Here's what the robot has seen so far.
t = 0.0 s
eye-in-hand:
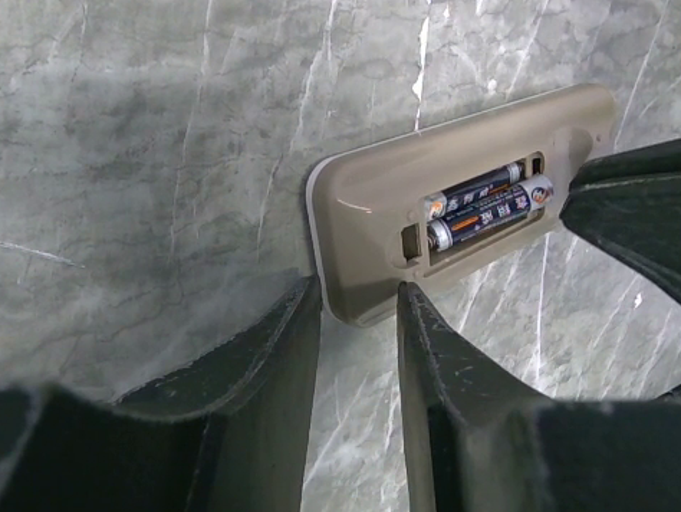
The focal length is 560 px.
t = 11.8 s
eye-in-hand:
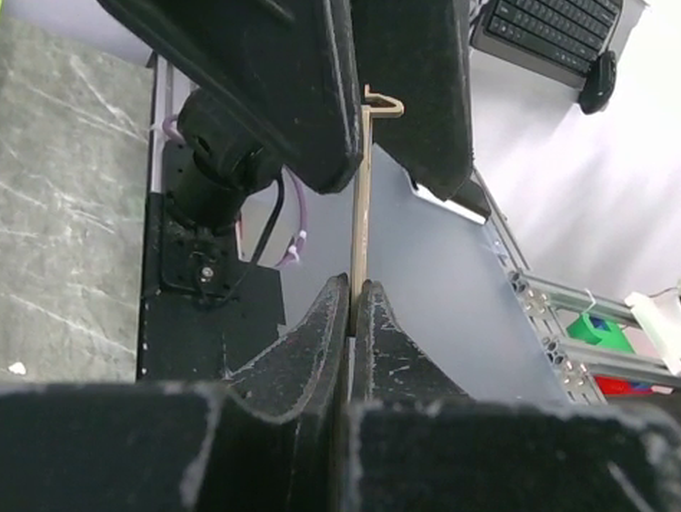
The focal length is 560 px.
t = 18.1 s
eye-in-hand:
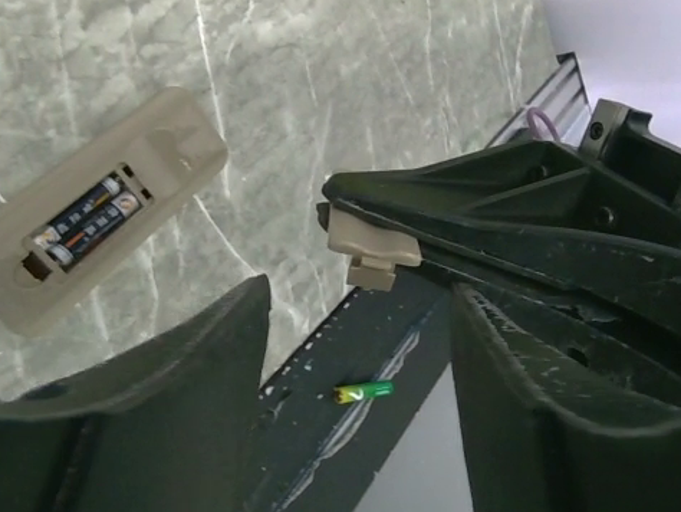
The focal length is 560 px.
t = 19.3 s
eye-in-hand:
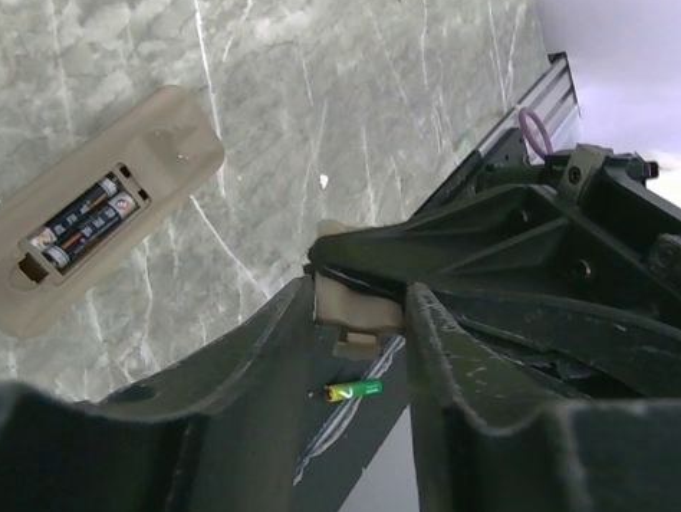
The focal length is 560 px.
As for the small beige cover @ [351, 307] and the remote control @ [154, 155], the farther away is the remote control.
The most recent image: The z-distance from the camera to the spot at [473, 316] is 15 cm.
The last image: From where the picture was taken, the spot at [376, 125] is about 42 cm away.
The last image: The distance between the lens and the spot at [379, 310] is 16 cm.
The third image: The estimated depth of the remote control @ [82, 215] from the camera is 25 cm.
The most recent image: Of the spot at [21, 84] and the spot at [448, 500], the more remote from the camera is the spot at [21, 84].
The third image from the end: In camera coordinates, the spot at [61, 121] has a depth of 55 cm.
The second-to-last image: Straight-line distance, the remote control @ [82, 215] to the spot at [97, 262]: 2 cm.
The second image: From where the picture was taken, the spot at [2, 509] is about 3 cm away.
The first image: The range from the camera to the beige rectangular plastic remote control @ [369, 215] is 14 cm.
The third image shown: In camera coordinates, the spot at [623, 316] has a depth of 14 cm.
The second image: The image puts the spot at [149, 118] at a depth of 62 cm.
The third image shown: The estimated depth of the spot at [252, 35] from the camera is 33 cm.
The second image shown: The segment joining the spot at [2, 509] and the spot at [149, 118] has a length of 64 cm.
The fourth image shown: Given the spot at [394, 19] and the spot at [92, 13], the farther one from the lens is the spot at [394, 19].
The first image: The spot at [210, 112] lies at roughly 13 cm from the camera.
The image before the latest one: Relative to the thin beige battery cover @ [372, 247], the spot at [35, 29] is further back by 10 cm.
